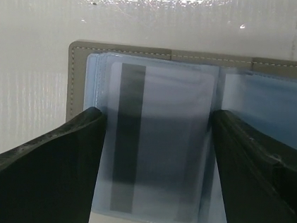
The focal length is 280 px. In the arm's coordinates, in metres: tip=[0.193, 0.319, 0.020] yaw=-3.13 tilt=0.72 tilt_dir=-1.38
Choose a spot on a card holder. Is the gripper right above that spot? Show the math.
Card holder: at (296, 101)
Going straight down, the gripper lands at: (158, 116)
Gap right in the image ~ 0.069 m
Gap up in the image ~ 0.011 m
Image right, in the arm's axes = (cos(yaw), sin(yaw)) = (cos(-3.13), sin(-3.13)) = (-1.000, -0.012)
Image up, in the arm's axes = (-sin(yaw), cos(yaw)) = (0.012, -1.000)
Move = gap right * image right + gap up * image up = 0.069 * (-1.000, -0.012) + 0.011 * (0.012, -1.000) = (-0.069, -0.012) m
New position = tip + move = (0.193, 0.319) + (-0.069, -0.012) = (0.124, 0.307) m
Distance to move = sqrt((-0.069)**2 + (-0.012)**2) = 0.070 m
Lined up (within 0.02 m)? 0.070 >= 0.02, so no
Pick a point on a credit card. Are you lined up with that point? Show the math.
Credit card: at (168, 133)
Going straight down, the gripper lands at: (158, 116)
Gap right in the image ~ 0.006 m
Gap up in the image ~ -0.009 m
Image right, in the arm's axes = (cos(yaw), sin(yaw)) = (cos(-3.13), sin(-3.13)) = (-1.000, -0.012)
Image up, in the arm's axes = (-sin(yaw), cos(yaw)) = (0.012, -1.000)
Move = gap right * image right + gap up * image up = 0.006 * (-1.000, -0.012) + (-0.009) * (0.012, -1.000) = (-0.006, 0.009) m
New position = tip + move = (0.193, 0.319) + (-0.006, 0.009) = (0.187, 0.328) m
Distance to move = sqrt((-0.006)**2 + 0.009**2) = 0.011 m
Lined up (within 0.02 m)? 0.011 < 0.02, so yes
